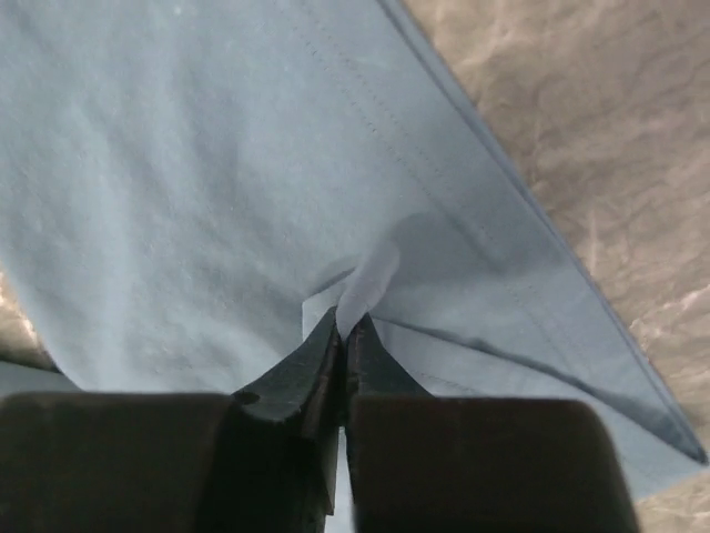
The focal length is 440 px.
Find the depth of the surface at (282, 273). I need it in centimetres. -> approximately 16.8 cm
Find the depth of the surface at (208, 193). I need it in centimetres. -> approximately 15.4 cm
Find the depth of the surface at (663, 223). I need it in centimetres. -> approximately 14.7 cm
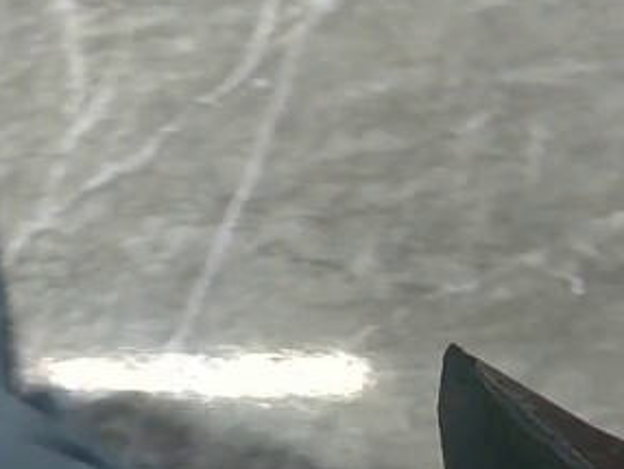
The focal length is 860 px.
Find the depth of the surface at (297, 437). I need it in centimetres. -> approximately 36.9 cm
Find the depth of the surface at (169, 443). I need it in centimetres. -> approximately 38.4 cm
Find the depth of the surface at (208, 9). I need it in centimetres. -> approximately 44.4 cm
